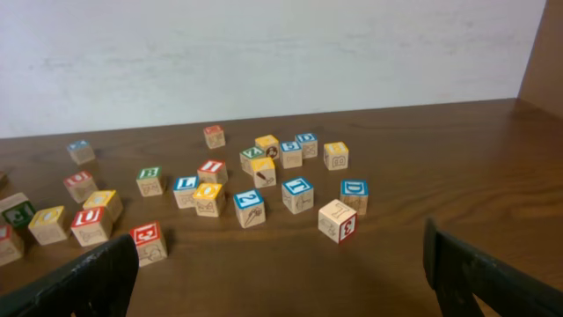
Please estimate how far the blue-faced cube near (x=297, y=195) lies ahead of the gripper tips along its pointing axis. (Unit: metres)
0.220 m
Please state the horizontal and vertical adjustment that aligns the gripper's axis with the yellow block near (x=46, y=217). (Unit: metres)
left: 0.274 m, then down: 0.130 m
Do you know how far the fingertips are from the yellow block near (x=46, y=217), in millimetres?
362 mm
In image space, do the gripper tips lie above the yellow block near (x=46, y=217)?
no
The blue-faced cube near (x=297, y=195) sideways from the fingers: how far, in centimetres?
right: 2.1 cm
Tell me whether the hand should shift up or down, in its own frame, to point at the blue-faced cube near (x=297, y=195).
down
